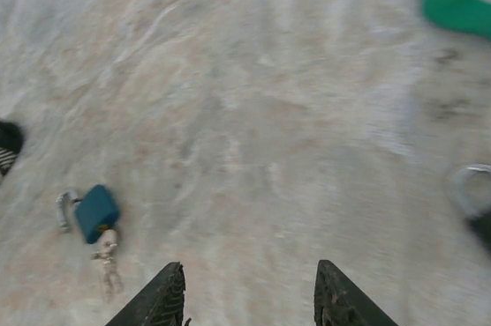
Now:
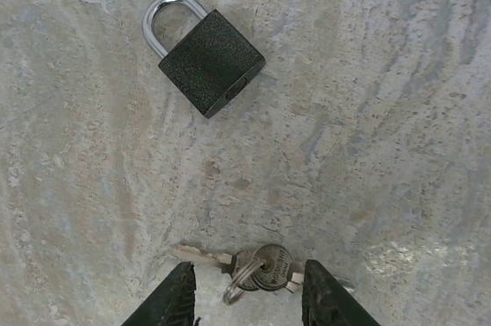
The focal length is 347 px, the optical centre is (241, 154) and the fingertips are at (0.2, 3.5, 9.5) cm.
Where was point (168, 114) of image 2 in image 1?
[462, 261]
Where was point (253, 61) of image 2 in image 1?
out of view
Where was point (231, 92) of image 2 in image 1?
out of view
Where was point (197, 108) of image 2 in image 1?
out of view
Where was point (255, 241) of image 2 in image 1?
out of view
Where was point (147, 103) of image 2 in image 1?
[440, 245]
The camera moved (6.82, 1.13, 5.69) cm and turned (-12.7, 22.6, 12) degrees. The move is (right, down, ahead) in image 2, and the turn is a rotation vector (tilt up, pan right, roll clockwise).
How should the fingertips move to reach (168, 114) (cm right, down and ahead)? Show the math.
Same point in image 1: (462, 261)
Lens distortion: small
Corrected for the turn = (462, 261) rotated by (12.7, -22.6, -12) degrees = (305, 144)
Parallax in x = 305 − 168 = 137 px
Pixels from centre = 305 − 241 = 64 px
Depth = (focal length × move right − pixels from centre × move ahead) / parallax = (347 × 6.82 − 64 × 5.69) / 137 = (2366.54 − 364.16) / 137 = 2002.38 / 137 = 14.6 cm
Right of the camera = (x − centre x) × depth / focal length = (168 − 241) × 14.6 / 347 = -3.1 cm
Down from the camera = (y − centre y) × depth / focal length = (114 − 154) × 14.6 / 347 = -1.7 cm
From the fingertips = (right, down, depth) − fingertips = (-3.1, -1.7, 14.6) − (0.2, 3.5, 9.5) = (-3.3, -5.2, 5.1) cm
Would closing now pinch that exact spot? no
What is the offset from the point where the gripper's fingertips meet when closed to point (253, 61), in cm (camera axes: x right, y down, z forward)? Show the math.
Same point in image 1: out of view, so can't triangulate
Estimated depth ≈ 12.7 cm
Right of the camera = (x − centre x) × depth / focal length = (253 − 241) × 12.7 / 347 = 0.4 cm
Down from the camera = (y − centre y) × depth / focal length = (61 − 154) × 12.7 / 347 = -3.4 cm
From the fingertips = (right, down, depth) − fingertips = (0.4, -3.4, 12.7) − (0.2, 3.5, 9.5) = (0.2, -6.9, 3.2) cm
Would closing now pinch that exact spot? no
